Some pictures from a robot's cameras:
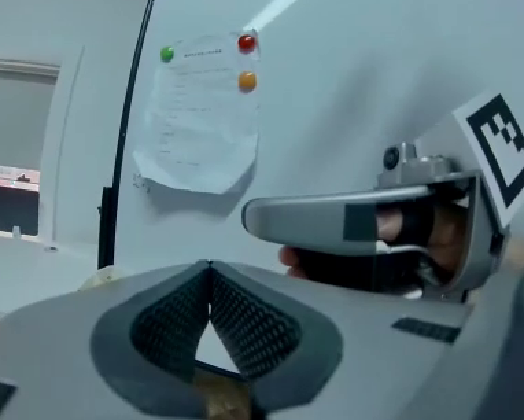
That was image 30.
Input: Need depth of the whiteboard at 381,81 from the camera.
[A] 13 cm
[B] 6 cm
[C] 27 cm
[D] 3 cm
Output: C
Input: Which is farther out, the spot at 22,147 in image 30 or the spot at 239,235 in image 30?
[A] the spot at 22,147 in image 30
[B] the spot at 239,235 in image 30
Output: A
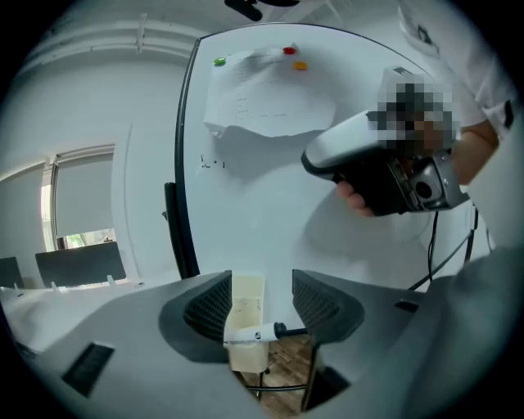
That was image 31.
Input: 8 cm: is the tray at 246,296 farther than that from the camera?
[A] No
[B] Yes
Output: B
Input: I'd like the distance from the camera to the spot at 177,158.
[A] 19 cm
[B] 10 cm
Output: A
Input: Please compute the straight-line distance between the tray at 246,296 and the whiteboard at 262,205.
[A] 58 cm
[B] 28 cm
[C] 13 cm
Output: C
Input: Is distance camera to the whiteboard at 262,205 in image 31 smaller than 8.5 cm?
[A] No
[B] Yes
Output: A
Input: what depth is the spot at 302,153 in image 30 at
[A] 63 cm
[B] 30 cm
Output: B
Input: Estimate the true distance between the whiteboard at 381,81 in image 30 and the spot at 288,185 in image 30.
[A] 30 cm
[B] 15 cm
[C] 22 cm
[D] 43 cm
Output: C
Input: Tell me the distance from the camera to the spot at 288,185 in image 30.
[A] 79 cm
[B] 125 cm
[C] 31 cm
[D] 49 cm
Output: C
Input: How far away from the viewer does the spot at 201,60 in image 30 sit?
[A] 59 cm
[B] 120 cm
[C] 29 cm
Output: C
